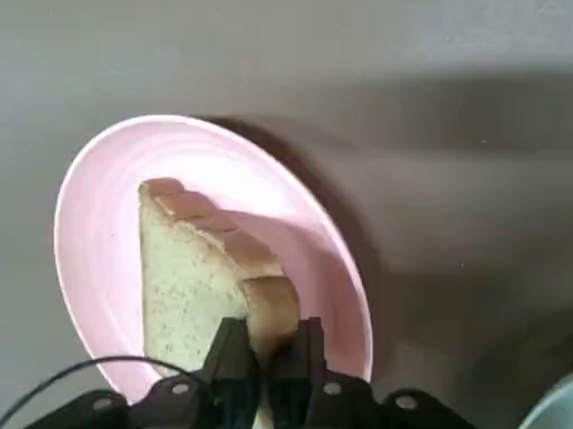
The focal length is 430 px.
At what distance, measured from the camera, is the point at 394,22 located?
0.17 m

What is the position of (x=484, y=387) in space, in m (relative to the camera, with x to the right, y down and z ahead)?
(0.090, 0.079, 0.194)

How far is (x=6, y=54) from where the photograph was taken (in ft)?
0.91

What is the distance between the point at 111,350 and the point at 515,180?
257 millimetres

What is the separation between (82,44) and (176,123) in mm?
95

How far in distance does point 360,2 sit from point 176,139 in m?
0.11

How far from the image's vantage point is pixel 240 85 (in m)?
0.21

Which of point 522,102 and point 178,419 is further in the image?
point 522,102

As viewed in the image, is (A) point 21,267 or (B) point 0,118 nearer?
(B) point 0,118

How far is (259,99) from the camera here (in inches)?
8.03

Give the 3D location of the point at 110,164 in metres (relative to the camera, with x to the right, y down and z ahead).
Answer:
(-0.097, -0.028, 0.237)

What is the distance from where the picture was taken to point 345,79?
18.2 cm

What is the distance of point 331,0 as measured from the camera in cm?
17.5

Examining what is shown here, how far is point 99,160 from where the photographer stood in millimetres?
236

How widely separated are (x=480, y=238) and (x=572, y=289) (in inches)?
1.54

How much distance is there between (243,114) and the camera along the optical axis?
0.689 feet

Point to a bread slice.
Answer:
[197, 278]

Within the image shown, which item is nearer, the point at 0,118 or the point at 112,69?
the point at 112,69
